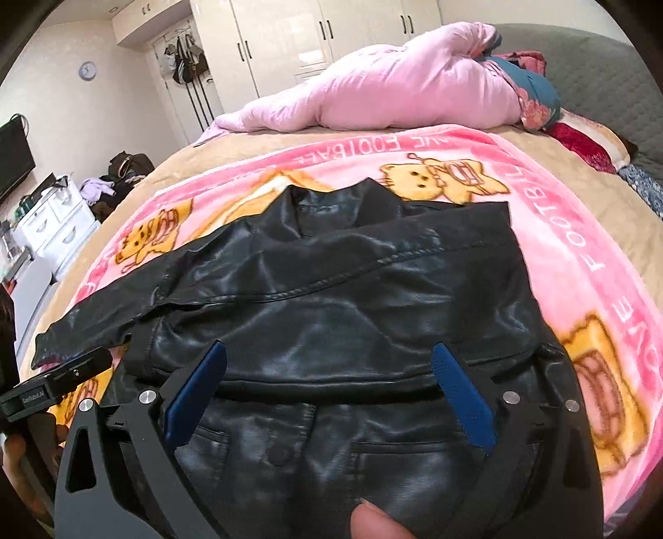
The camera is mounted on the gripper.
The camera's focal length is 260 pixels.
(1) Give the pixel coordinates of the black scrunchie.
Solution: no black scrunchie visible
(2) Point to a bunched pink duvet.
Solution: <394, 91>
(3) Looking at this photo, is the surface at <272, 444> or the surface at <234, 386> farther from where the picture was taken?
Solution: surface at <234, 386>
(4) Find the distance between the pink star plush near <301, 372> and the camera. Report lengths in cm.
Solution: no pink star plush in view
(5) How far off is the jacket near <331, 299> from the surface at <168, 225> (cm)?
Solution: 44.6
